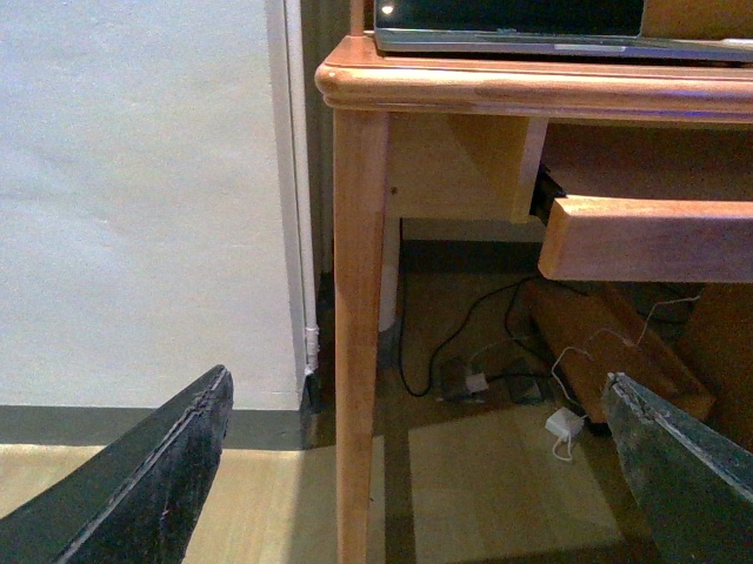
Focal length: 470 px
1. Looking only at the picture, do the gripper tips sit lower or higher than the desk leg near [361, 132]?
lower
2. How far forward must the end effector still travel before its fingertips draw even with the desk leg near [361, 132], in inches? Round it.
about 10 in
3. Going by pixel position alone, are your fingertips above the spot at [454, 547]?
yes
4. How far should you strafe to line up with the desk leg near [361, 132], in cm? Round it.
left by 2 cm
